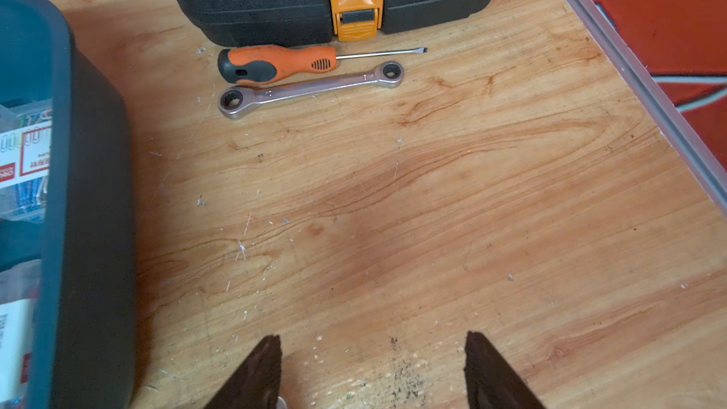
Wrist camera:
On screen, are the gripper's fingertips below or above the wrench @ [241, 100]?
Below.
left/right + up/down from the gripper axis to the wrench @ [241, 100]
Left: 10.0 cm and up: 3.8 cm.
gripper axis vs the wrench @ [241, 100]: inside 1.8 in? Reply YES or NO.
NO.
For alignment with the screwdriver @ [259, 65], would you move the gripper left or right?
Left.
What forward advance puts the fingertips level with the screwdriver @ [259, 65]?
About 16.3 cm.
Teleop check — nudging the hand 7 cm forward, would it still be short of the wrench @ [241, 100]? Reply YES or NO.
YES.
